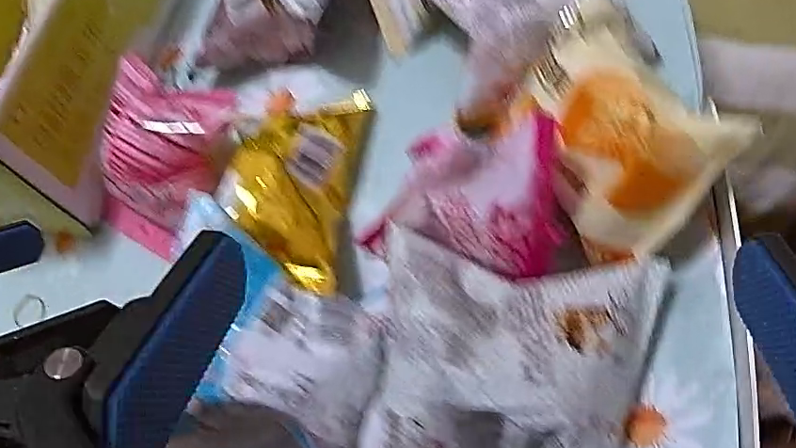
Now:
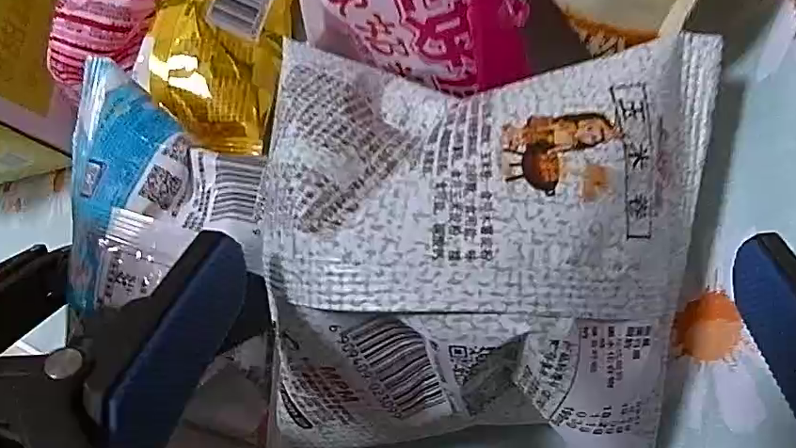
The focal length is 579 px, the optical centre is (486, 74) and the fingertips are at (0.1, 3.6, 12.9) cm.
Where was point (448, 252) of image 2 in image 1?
[530, 378]
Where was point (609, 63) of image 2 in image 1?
[606, 274]
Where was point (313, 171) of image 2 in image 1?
[444, 326]
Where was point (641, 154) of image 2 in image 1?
[622, 331]
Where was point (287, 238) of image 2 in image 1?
[427, 365]
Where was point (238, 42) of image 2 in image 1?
[310, 193]
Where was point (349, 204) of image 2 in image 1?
[470, 348]
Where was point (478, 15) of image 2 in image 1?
[534, 236]
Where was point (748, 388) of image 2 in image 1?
out of view
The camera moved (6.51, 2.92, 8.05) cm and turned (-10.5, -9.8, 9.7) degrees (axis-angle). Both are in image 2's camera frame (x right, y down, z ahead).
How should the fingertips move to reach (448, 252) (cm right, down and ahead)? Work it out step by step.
Same point in image 1: (530, 378)
Lens distortion: noticeable, but triangulation still works here
Without the rotation = (530, 378) rotated by (10.5, 9.8, -9.7) degrees = (665, 242)
Disparity in x = 665 − 448 = 217 px
Pixels from centre = 665 − 486 = 179 px
Depth = (focal length × move right − pixels from centre × move ahead) / disparity = (579 × 6.51 − 179 × 8.05) / 217 = (3769.29 − 1440.95) / 217 = 2328.34 / 217 = 10.7 cm
Right of the camera = (x − centre x) × depth / focal length = (448 − 486) × 10.7 / 579 = -0.7 cm
Down from the camera = (y − centre y) × depth / focal length = (252 − 74) × 10.7 / 579 = 3.3 cm
From the fingertips = (right, down, depth) − fingertips = (-0.7, 3.3, 10.7) − (0.1, 3.6, 12.9) = (-0.8, -0.3, -2.2) cm
Between the fingers? yes
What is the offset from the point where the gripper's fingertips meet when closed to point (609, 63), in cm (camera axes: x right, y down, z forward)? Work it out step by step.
Same point in image 1: (606, 274)
Lens distortion: too large to triangulate
Depth by eye ≈ 12.6 cm
Right of the camera = (x − centre x) × depth / focal length = (609 − 486) × 12.6 / 579 = 2.7 cm
Down from the camera = (y − centre y) × depth / focal length = (63 − 74) × 12.6 / 579 = -0.2 cm
From the fingertips = (right, down, depth) − fingertips = (2.7, -0.2, 12.6) − (0.1, 3.6, 12.9) = (2.6, -3.8, -0.3) cm
Between the fingers? no
